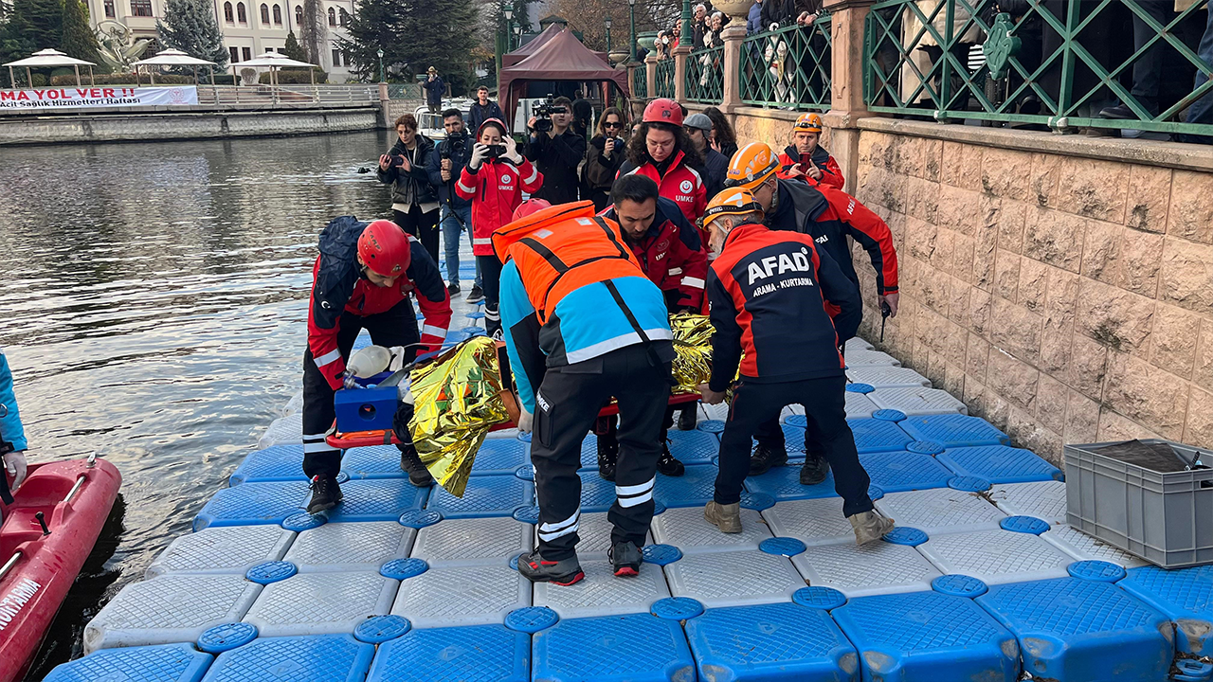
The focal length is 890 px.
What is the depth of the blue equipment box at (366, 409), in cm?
469.9
